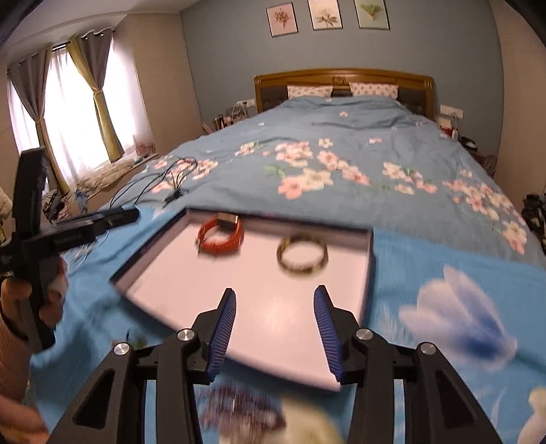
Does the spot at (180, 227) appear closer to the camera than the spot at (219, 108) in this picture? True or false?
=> True.
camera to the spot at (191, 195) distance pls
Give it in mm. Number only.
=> 603
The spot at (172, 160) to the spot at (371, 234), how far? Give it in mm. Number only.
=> 1128
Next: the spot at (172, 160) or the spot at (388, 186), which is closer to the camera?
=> spot at (388, 186)
